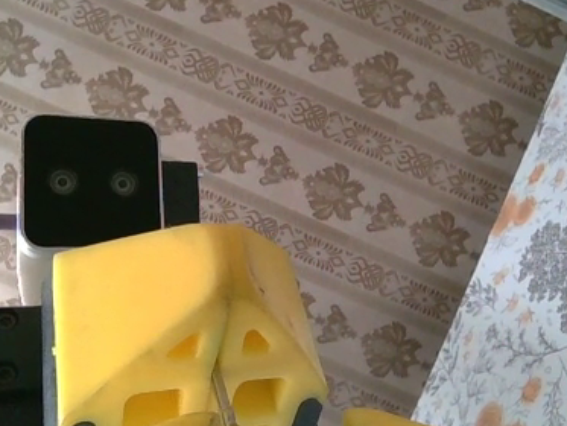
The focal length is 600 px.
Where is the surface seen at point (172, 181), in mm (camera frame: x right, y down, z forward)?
(-36, -10, 194)

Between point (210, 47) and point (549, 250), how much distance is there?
41.7 centimetres

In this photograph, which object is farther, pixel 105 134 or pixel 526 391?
pixel 526 391

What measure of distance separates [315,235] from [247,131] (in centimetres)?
14.2

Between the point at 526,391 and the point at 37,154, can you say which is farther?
the point at 526,391

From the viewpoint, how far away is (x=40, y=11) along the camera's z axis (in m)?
0.661

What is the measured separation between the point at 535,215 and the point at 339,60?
0.932 feet

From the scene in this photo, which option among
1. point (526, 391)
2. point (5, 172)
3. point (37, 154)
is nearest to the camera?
point (37, 154)

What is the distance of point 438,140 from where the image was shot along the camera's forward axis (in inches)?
27.33

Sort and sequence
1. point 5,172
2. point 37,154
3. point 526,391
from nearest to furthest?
point 37,154
point 526,391
point 5,172

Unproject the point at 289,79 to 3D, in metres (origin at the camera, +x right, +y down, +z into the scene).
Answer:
(0.007, -0.153, 0.682)

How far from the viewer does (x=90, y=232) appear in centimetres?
17.7

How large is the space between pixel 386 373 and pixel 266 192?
0.253 meters

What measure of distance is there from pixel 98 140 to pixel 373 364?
56.9 cm

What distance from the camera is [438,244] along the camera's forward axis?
0.696m

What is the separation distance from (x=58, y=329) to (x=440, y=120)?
2.115 feet

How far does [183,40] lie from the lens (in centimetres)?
67.3

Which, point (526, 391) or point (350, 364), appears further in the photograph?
point (350, 364)

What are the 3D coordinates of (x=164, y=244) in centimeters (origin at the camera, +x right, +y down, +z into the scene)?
(-2.0, 0.5, 10.0)

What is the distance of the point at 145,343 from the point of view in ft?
0.303

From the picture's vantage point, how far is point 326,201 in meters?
0.688

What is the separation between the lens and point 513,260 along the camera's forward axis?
0.538 metres

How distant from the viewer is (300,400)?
0.367 feet
